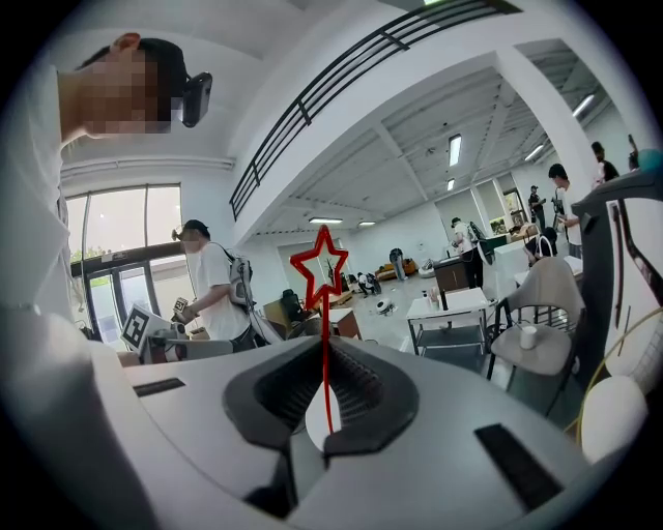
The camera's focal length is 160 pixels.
**Question:** What is the distance between the camera and the surface at <406, 149>?
A: 0.37 m B: 1.20 m C: 2.17 m D: 0.67 m
**Answer:** C

**Question:** So is the surface at <397, 324> further from the camera than 2 m, would you say?
A: No B: Yes
**Answer:** B

**Question:** The surface at <347, 310> and the surface at <286, 278>: which is further from the camera?
A: the surface at <347, 310> B: the surface at <286, 278>
**Answer:** B

**Question:** What is the distance between the camera and the surface at <384, 317>?
A: 5.02 m B: 2.12 m C: 3.26 m
**Answer:** C

**Question:** How far do you reckon the surface at <311, 243> is from the surface at <286, 278>?
A: 1.76 m B: 0.84 m C: 0.40 m D: 0.19 m
**Answer:** A

**Question:** In terms of distance to the camera, which is greater: the surface at <311, 243> or the surface at <279, 329>?
A: the surface at <279, 329> B: the surface at <311, 243>
**Answer:** B

**Question:** what is distance between the surface at <406, 149> and the surface at <279, 329>
A: 3.35 m B: 5.96 m C: 1.89 m
**Answer:** A

